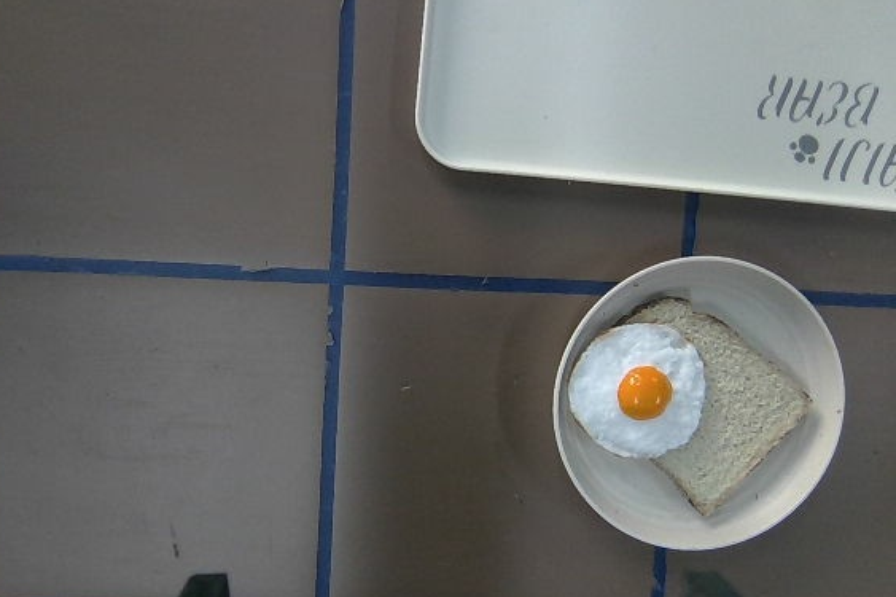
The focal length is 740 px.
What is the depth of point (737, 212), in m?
0.509
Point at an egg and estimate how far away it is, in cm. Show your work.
Pixel: (635, 389)
Edge pixels: (568, 390), (704, 390)
Size in pixels = 704 - 568 = 136 px
Physical size ≈ 9.1 cm
Depth = focal length · physical size / size in pixels = 740 · 9.1 / 136 = 49.5 cm
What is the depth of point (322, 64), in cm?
48.7
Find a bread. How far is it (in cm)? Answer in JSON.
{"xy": [756, 403], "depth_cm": 50.1}
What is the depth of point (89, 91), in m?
0.483
